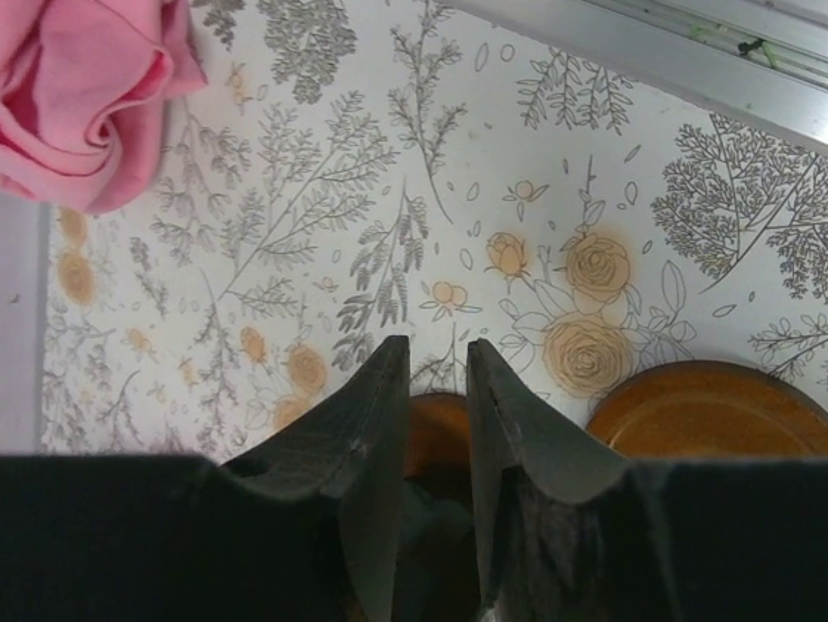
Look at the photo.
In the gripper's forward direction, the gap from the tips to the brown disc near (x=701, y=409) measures 37 mm.
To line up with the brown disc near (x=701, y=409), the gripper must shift right.
